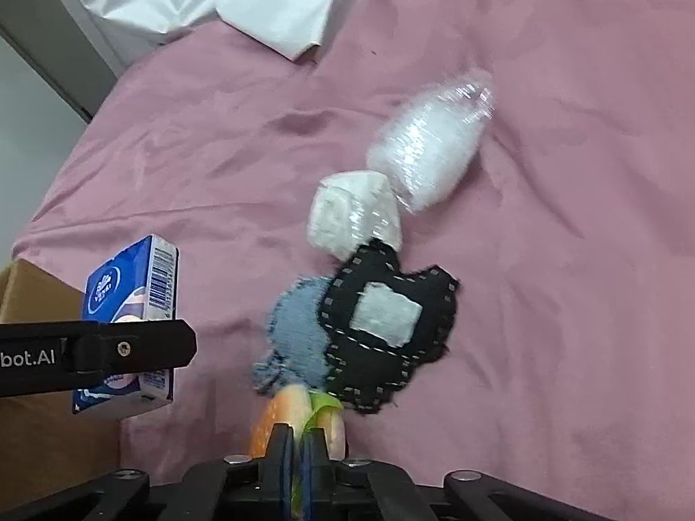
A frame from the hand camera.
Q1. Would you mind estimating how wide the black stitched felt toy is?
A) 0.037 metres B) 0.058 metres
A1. B

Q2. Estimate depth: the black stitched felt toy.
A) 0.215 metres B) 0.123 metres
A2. A

